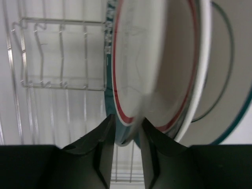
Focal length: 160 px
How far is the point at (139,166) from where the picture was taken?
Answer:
33.8 centimeters
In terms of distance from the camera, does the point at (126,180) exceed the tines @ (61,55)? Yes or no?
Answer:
Yes
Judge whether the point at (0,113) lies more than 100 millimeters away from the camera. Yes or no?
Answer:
Yes
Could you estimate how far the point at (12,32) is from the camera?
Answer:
26.5 centimeters
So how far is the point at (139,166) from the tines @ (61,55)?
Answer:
27.6 centimeters
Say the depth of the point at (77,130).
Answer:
31.3 centimeters
